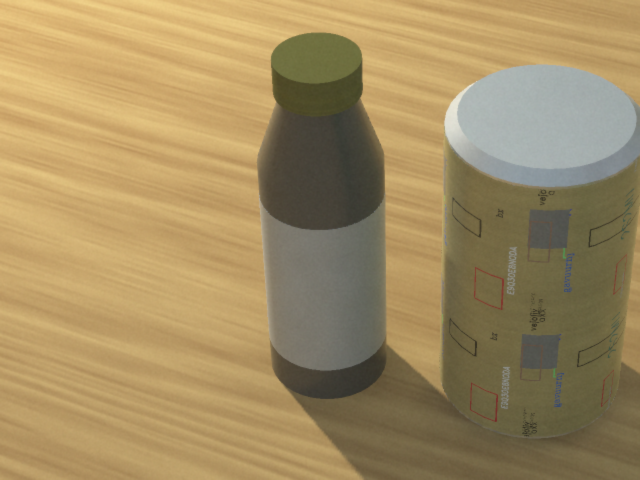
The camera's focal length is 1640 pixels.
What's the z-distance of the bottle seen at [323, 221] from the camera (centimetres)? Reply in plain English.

The bottle seen at [323, 221] is at a depth of 55.4 centimetres.

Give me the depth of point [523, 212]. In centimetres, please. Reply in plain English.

The distance from the camera to point [523, 212] is 51.9 centimetres.

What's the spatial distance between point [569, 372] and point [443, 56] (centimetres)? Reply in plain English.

Taking depth into account, point [569, 372] and point [443, 56] are 25.4 centimetres apart.

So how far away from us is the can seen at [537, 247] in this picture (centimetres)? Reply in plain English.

The range from the camera to the can seen at [537, 247] is 52.7 centimetres.

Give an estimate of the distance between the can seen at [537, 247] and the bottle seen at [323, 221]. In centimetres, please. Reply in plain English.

A straight line from the can seen at [537, 247] to the bottle seen at [323, 221] would be 7.4 centimetres long.

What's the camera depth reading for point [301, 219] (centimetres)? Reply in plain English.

From where the picture was taken, point [301, 219] is about 55.4 centimetres away.

